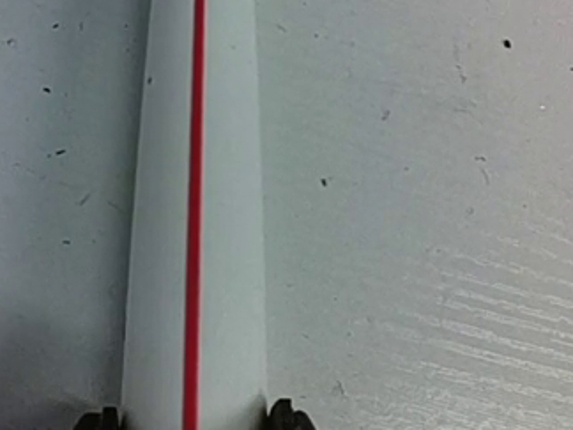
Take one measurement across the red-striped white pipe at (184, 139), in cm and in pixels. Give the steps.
Physical span ~ 2.6 cm
Edge pixels: (140, 139), (258, 140)
Span in pixels = sqrt((258 - 140)**2 + (140 - 139)**2) = 118 px
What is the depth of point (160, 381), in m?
0.10
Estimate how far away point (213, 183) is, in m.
0.12
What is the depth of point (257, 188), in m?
0.12
